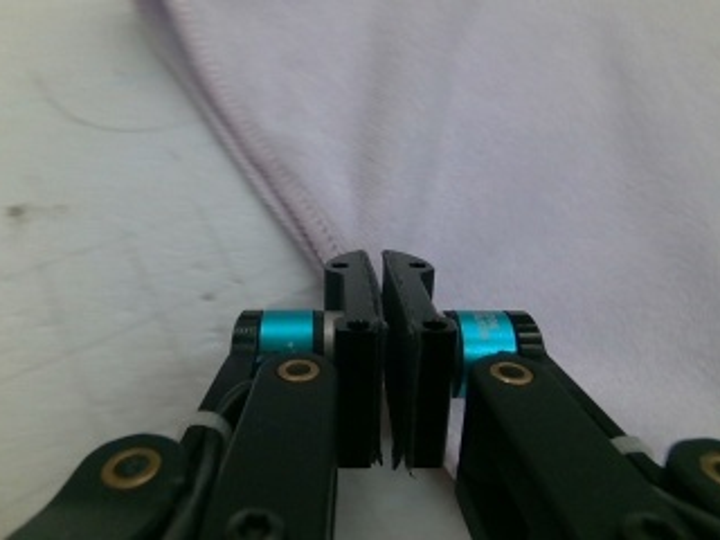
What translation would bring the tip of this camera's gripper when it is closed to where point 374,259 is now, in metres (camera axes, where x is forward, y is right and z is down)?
(0.002, 0.001, -0.009)

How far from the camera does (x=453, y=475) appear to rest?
0.087m

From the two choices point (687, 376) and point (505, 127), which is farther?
point (505, 127)

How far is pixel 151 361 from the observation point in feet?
0.329

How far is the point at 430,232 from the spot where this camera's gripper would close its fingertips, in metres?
0.031

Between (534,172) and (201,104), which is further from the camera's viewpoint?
(534,172)

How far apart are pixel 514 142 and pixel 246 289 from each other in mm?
114

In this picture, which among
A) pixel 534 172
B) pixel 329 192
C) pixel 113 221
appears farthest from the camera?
pixel 534 172

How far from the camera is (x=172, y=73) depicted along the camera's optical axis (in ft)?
0.498

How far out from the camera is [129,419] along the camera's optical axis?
9.3 cm

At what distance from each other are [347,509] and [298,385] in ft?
0.138

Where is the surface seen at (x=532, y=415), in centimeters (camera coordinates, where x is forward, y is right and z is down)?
(6.4, 2.2, 1.9)

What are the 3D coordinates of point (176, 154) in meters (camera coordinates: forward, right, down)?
(0.134, -0.052, -0.033)

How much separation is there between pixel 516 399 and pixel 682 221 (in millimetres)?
139

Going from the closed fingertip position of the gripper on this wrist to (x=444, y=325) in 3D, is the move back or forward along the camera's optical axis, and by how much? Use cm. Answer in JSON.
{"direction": "back", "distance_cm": 3.4}

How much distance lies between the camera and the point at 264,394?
0.064 meters

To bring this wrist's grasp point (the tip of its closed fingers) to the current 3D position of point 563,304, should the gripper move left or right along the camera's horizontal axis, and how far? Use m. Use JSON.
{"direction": "right", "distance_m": 0.049}

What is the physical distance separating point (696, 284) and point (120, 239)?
158 millimetres

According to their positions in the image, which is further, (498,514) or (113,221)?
(113,221)

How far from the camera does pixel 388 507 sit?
9.3 cm

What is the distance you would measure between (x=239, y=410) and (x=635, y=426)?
81 mm

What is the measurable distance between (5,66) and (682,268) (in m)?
0.211

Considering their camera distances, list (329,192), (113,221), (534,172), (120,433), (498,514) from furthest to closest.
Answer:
1. (534,172)
2. (329,192)
3. (113,221)
4. (120,433)
5. (498,514)

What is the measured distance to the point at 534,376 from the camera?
7.2cm

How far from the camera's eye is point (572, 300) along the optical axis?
0.426 feet

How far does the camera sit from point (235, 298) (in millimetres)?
113

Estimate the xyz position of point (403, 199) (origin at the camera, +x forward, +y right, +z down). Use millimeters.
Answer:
(138, 12, -20)
